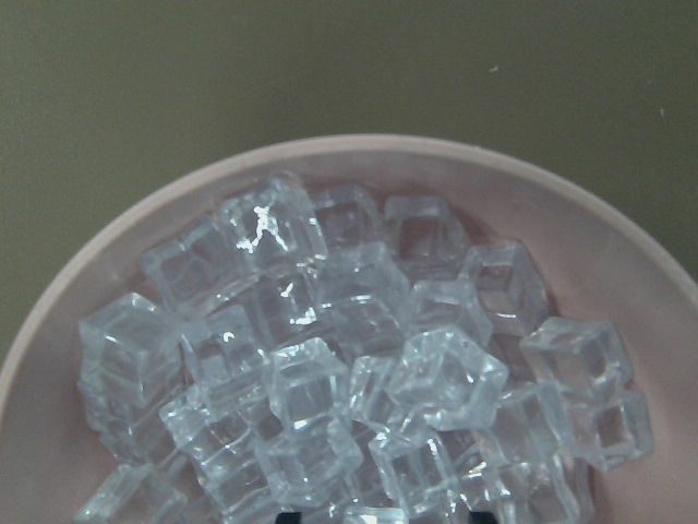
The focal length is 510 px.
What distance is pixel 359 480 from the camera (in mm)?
162

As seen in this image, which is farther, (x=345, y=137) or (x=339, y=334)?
(x=345, y=137)

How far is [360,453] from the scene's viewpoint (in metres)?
0.16

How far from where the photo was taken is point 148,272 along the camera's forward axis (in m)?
0.14

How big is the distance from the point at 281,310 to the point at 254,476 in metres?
0.06

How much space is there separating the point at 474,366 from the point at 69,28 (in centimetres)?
20.4

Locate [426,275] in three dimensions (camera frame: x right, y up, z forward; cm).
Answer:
(2.4, -0.3, 15.8)

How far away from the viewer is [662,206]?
0.21 m

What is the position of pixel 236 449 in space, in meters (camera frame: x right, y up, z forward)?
(-0.036, -0.058, 0.161)

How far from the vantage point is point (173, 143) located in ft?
0.69

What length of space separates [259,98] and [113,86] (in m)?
0.06

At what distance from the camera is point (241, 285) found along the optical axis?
0.15 meters

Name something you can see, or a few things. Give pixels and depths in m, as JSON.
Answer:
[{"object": "ice", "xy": [326, 382], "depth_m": 0.155}]

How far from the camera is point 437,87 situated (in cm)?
20.4

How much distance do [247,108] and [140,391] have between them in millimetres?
118

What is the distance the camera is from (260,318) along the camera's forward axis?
15.1 centimetres

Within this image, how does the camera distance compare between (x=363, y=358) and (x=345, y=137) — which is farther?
(x=345, y=137)
